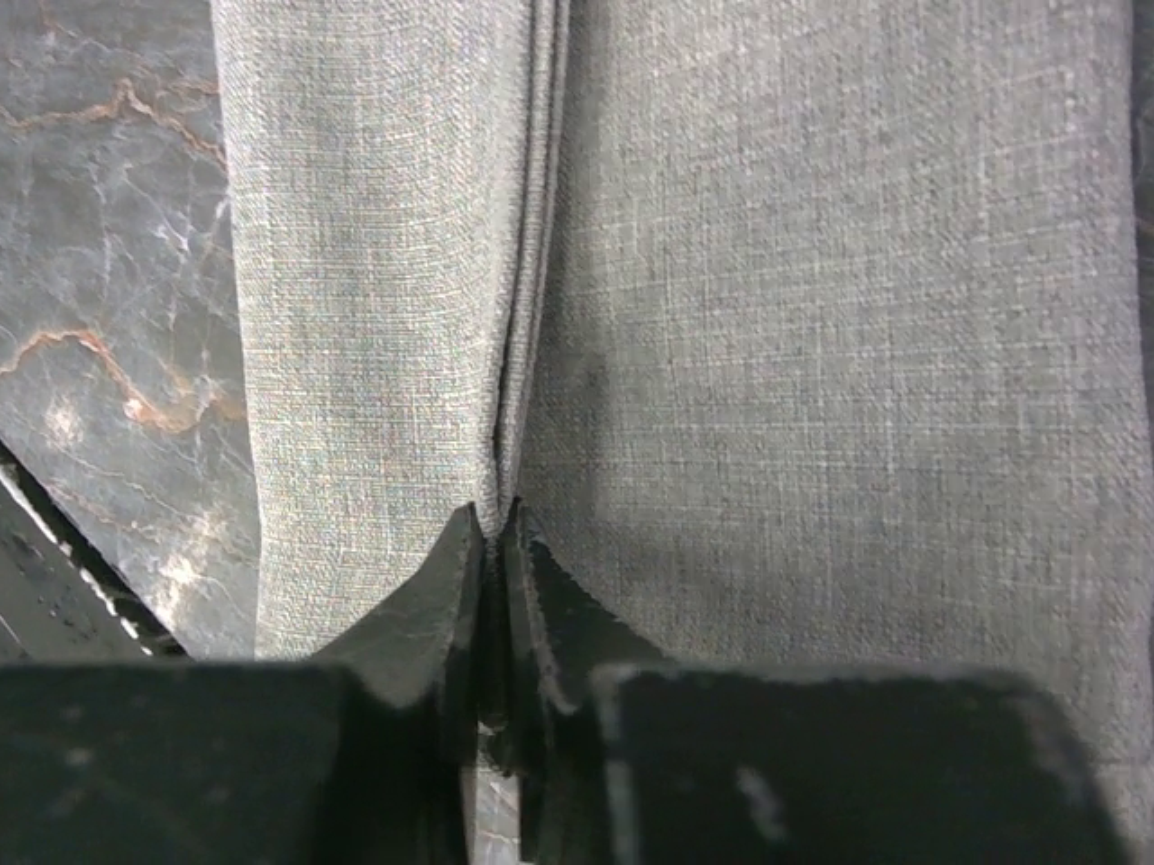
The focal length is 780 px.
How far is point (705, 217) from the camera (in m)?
0.13
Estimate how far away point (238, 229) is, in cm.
16.4
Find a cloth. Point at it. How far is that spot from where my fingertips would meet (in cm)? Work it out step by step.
Where the fingertips would meet: at (496, 523), depth ≈ 15.0 cm
Cloth: at (835, 473), depth ≈ 12.9 cm
Ahead = object depth − fingertip depth = 12.9 − 15.0 = -2.1 cm
Right of the fingertips ≈ 5.6 cm
Down from the fingertips ≈ -1.0 cm
Total distance = √(ahead² + right² + down²) = √((-2.1)² + 5.6² + (-1.0)²) = 6.1 cm
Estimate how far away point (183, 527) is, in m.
0.20
